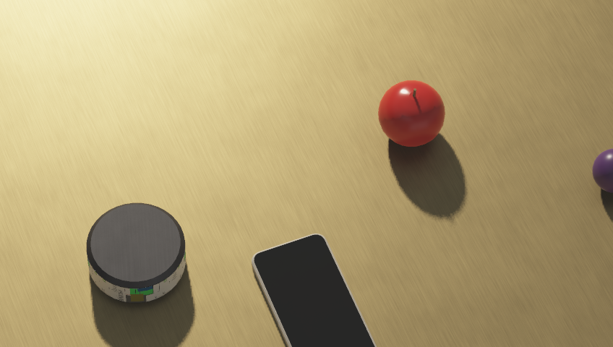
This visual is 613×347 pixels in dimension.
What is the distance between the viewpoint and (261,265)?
170.7cm

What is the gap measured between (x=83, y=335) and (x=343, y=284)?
22.8 cm

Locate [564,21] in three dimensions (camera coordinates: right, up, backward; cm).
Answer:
(24.6, 14.5, -187.1)

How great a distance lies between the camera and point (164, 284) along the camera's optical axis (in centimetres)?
167.7

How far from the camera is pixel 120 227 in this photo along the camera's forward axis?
1.692 metres

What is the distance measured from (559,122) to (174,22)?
37.4cm

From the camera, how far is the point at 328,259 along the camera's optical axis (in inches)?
67.43

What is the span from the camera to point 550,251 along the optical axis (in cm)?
173.5

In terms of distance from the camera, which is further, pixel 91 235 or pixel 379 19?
pixel 379 19

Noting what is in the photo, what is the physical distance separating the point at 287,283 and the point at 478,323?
0.555 feet

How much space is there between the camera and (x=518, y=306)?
1704mm

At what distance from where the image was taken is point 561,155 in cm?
178.9

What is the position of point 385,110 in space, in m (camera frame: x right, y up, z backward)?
(0.071, 0.056, -1.757)

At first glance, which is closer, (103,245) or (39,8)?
(103,245)

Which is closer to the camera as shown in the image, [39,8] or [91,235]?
[91,235]

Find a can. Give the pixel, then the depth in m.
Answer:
[136, 252], 1.679 m

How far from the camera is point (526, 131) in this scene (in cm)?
180.2

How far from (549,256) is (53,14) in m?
0.521
